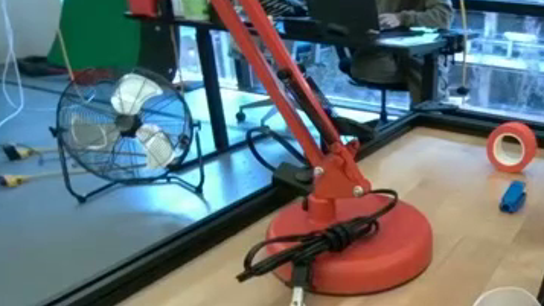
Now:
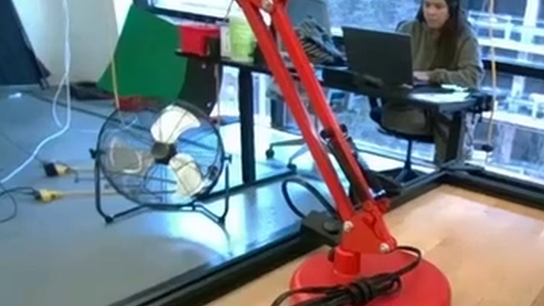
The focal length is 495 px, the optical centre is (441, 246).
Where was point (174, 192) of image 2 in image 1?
[145, 165]
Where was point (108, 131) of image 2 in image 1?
[67, 107]
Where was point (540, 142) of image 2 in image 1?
[517, 82]
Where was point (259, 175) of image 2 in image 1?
[232, 140]
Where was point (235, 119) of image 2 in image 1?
[199, 84]
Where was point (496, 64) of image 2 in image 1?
[464, 1]
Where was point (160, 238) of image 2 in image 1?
[138, 213]
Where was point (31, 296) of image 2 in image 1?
[12, 283]
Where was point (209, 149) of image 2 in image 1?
[176, 117]
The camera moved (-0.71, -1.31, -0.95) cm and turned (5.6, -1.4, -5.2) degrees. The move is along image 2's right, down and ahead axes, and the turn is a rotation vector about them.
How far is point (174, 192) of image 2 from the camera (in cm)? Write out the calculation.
Same point in image 1: (145, 165)
Lens distortion: small
Without the rotation = (145, 165) rotated by (-5.6, 1.4, 5.2) degrees = (171, 190)
Shift in x = 171 - 174 = -3 px, too small to triangulate
Estimated depth ≈ 265.6 cm
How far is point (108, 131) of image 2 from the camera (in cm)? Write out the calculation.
Same point in image 1: (67, 107)
Lens distortion: too large to triangulate
Estimated depth ≈ 255.2 cm
